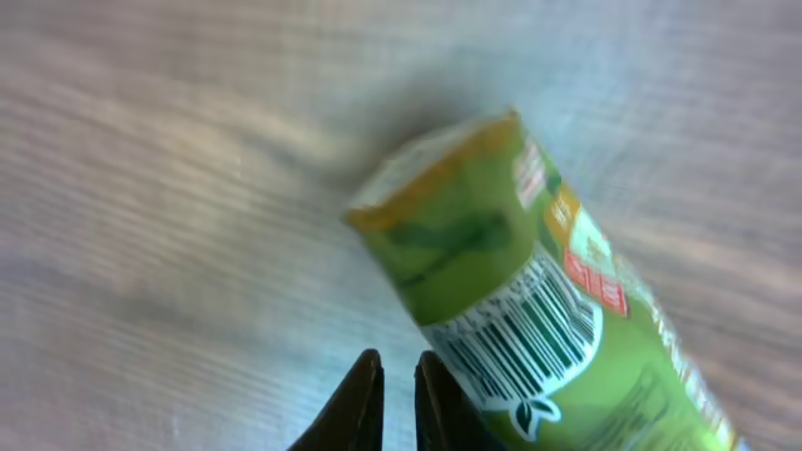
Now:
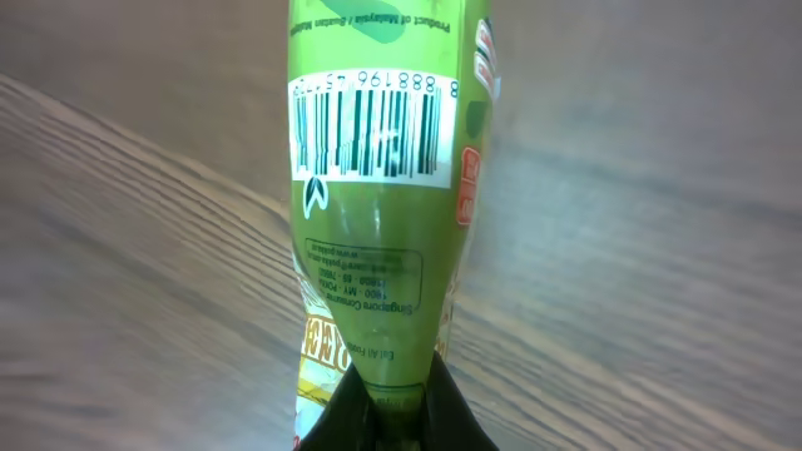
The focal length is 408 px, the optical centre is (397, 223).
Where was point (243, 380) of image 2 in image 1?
[260, 424]
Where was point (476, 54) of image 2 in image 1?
moved
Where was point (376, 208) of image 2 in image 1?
moved
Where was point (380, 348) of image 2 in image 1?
moved
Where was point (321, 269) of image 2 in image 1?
moved
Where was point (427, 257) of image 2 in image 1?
moved
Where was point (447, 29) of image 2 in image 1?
moved
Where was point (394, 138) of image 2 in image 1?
moved
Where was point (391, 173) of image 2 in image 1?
moved
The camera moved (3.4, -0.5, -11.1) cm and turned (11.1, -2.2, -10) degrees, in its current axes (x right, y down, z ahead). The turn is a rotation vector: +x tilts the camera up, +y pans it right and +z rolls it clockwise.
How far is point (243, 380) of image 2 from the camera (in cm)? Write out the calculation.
Match in image 1: (260, 424)
Lens distortion: small
With the camera's turn undone = (260, 424) rotated by (-11.1, 2.2, 10) degrees = (219, 499)
Parallax in y = 499 - 380 = 119 px
Pixels from centre = 499 - 223 = 276 px
Depth = (focal length * move down - pixels from centre * move ahead) / parallax = (408 * (-0.5) - 276 * (-11.1)) / 119 = (-204 - (-3063.6)) / 119 = 2859.6 / 119 = 24.0 cm
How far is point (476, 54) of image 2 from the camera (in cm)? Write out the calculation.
Match in image 1: it moved, so can't triangulate
Depth ~ 8.2 cm
